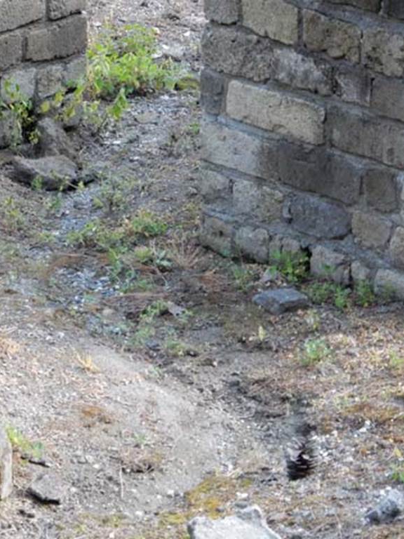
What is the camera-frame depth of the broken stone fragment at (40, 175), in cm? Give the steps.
Edge pixels: (10, 172), (78, 172)
True size parallel to the image plane ≈ 39.0 cm
Size in the image = 78 - 10 = 68 px
Focal length ≈ 1360 px
Distance = focal length · true size / size in the image = 1360 · 39.0 / 68 = 780.0 cm
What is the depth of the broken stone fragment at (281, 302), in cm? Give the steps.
Edge pixels: (255, 304), (305, 294)
True size parallel to the image plane ≈ 22.7 cm
Size in the image = √((305 - 255)² + (304 - 294)²) = 51 px
Distance = focal length · true size / size in the image = 1360 · 22.7 / 51 = 605.3 cm
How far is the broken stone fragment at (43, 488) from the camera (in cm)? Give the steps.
Edge pixels: (26, 489), (65, 489)
True size parallel to the image plane ≈ 13.2 cm
Size in the image = 65 - 26 = 39 px
Distance = focal length · true size / size in the image = 1360 · 13.2 / 39 = 460.3 cm
